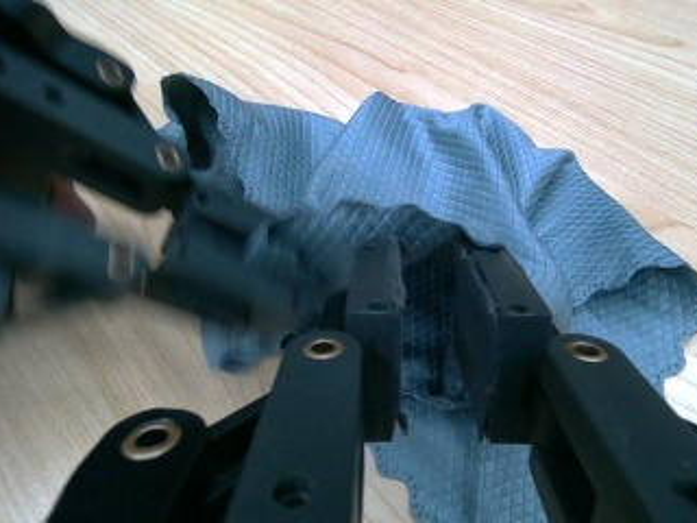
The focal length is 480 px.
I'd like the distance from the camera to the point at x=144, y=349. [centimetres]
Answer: 16.1 centimetres.
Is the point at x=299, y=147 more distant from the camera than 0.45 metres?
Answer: Nope.
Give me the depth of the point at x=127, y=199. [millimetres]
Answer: 104 millimetres.
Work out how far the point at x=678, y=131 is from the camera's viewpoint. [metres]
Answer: 0.177 metres.
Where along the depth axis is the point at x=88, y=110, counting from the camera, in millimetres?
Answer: 95 millimetres.
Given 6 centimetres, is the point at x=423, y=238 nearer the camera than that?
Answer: Nope.
